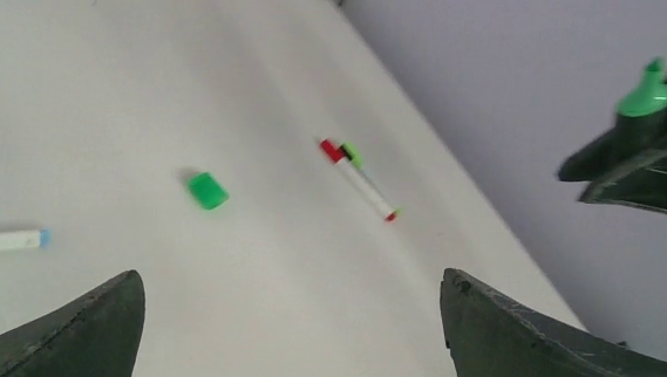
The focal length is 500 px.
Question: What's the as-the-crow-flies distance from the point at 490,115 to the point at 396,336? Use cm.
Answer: 43.8

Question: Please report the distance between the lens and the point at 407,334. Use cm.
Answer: 49.1

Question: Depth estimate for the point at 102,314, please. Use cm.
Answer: 11.0

